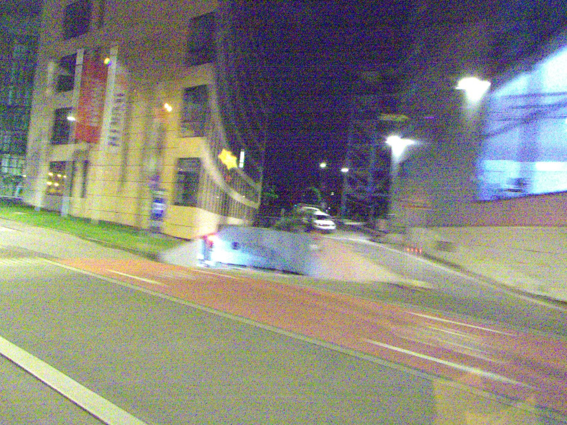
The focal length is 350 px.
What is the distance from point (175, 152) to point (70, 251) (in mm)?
9336

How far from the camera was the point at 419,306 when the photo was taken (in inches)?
289

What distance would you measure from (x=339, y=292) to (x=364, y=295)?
54 cm

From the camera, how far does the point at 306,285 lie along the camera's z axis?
27.6ft

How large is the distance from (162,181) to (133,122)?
425 cm

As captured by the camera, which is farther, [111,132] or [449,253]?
[449,253]

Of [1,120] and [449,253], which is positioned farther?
[1,120]

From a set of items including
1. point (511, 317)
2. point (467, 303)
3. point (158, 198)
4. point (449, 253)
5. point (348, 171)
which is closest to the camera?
point (511, 317)

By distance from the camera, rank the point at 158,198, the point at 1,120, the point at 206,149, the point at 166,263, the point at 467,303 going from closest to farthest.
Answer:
1. the point at 467,303
2. the point at 166,263
3. the point at 158,198
4. the point at 206,149
5. the point at 1,120

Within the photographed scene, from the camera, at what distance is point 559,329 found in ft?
22.0

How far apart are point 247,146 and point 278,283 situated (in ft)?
149

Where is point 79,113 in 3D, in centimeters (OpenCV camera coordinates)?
(-987, -463, 1667)

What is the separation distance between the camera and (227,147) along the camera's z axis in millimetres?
33336

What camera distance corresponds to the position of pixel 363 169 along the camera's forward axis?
40991mm

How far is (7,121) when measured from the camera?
44.3 meters

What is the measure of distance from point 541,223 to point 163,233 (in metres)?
15.6

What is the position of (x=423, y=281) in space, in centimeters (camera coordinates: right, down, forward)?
(458, 219, 1161)

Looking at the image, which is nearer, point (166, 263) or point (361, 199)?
point (166, 263)

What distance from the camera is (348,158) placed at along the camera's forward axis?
1643 inches

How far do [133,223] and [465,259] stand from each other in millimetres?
18959

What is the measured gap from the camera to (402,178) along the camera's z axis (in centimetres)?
2650

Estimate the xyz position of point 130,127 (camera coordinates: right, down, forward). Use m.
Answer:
(-8.59, -4.56, 19.35)

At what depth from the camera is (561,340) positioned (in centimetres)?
588
